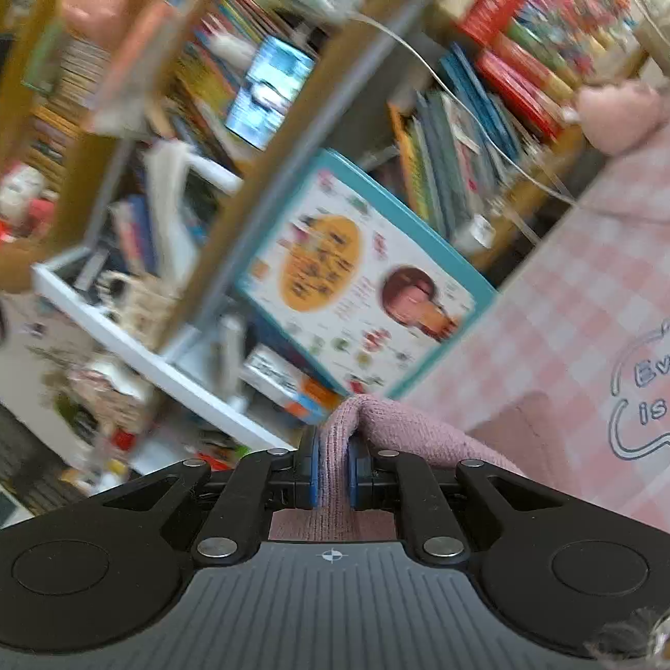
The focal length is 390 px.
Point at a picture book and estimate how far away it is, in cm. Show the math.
Location: (355, 280)
Endpoints: (278, 214), (437, 358)
Apparent size = sqrt((437 - 278)**2 + (358 - 214)**2) = 215 px
Actual size ~ 28.2 cm
Depth = focal length * actual size / apparent size = 390 * 28.2 / 215 = 51.2 cm
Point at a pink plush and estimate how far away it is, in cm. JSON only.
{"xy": [615, 115], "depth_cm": 26.2}
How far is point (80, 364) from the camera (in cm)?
64.0
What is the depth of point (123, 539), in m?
0.053
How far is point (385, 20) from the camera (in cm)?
35.4
